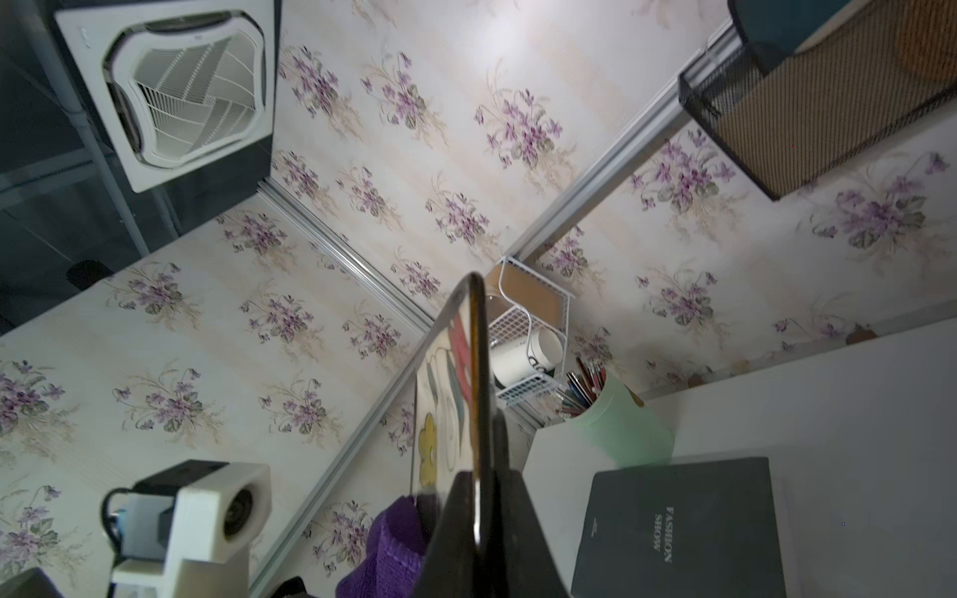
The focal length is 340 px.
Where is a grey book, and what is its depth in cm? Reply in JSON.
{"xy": [679, 534], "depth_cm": 41.6}
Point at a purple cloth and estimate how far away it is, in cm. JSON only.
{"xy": [387, 574], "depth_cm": 14.6}
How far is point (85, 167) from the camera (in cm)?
189.3
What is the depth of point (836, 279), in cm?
44.9
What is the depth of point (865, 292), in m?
0.441
